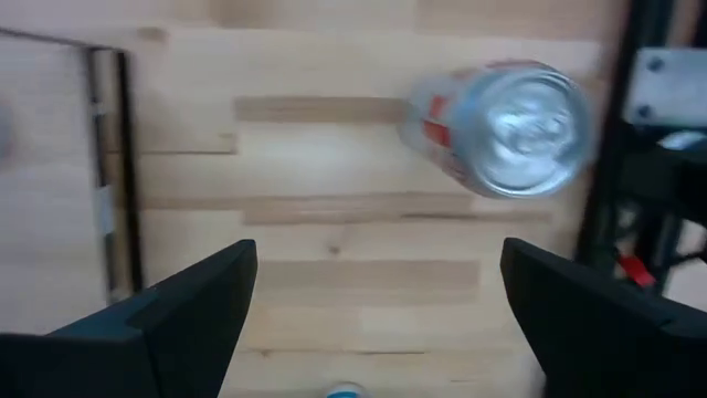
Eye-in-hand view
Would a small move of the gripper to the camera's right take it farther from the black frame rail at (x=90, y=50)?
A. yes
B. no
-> A
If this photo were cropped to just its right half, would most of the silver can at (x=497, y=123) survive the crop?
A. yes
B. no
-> A
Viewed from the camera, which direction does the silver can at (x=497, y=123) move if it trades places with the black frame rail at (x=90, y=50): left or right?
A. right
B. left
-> B
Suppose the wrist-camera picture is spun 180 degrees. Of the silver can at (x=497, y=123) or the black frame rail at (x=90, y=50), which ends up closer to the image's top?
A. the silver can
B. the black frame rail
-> A
